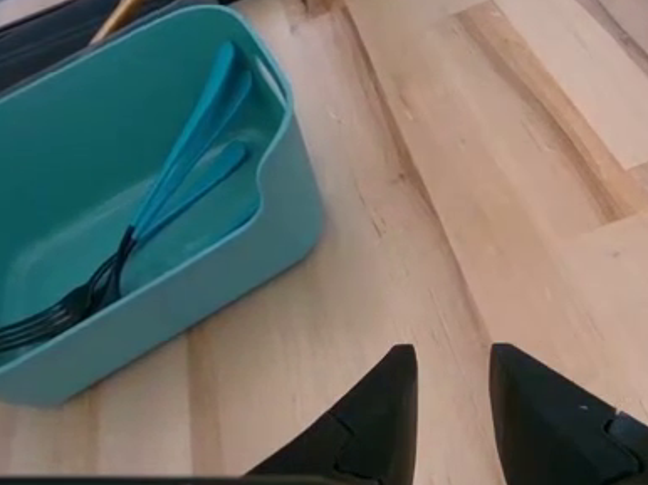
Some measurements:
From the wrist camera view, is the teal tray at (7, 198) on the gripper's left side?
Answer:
Yes.
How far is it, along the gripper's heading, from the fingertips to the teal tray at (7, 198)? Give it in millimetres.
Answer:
199
